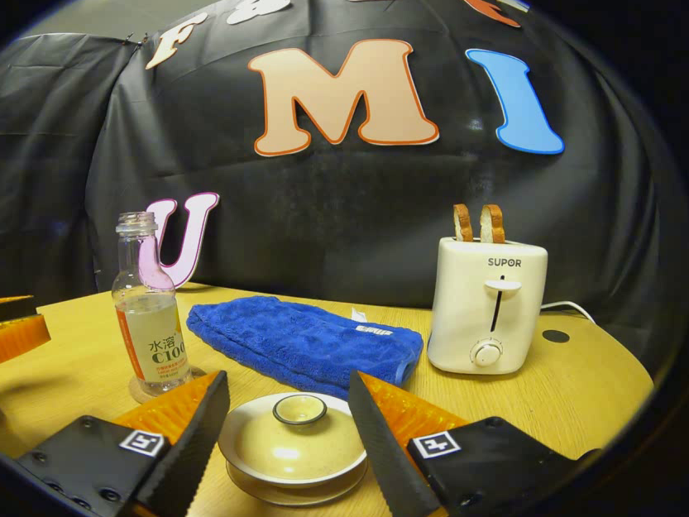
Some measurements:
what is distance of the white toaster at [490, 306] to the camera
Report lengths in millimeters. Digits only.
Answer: 255
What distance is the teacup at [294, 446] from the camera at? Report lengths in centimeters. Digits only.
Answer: 11.1
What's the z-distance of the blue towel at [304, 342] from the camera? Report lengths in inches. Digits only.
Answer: 12.5
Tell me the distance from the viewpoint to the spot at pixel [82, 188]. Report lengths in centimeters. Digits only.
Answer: 64.7
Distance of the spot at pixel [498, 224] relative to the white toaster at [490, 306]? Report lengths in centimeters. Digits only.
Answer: 14.6
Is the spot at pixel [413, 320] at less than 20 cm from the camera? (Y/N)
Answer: N.
